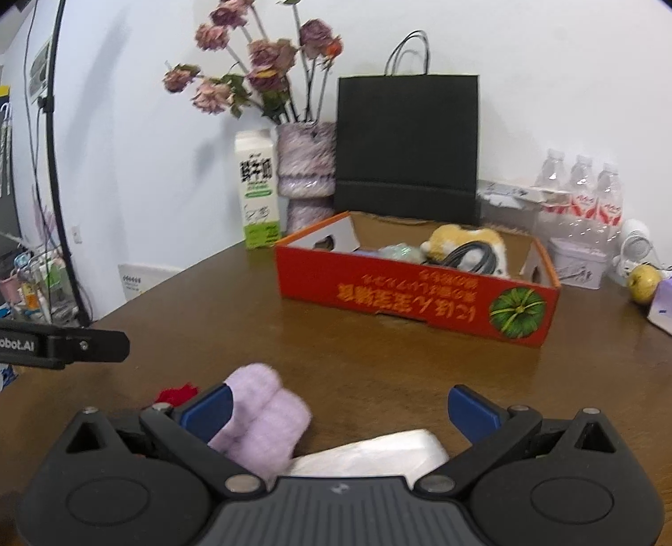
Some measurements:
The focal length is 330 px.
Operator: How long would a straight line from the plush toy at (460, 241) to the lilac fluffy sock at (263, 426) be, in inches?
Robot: 13.1 in
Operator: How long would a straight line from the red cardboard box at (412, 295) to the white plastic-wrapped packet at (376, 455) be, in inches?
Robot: 7.5 in
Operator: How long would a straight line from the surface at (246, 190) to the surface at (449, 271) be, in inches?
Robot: 16.7 in
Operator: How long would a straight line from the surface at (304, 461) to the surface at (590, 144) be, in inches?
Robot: 27.3 in
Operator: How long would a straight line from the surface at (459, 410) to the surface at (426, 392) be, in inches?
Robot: 5.7 in
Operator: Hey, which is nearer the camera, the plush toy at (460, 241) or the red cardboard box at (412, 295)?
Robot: the red cardboard box
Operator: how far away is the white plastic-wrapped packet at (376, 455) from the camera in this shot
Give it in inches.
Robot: 7.0 in
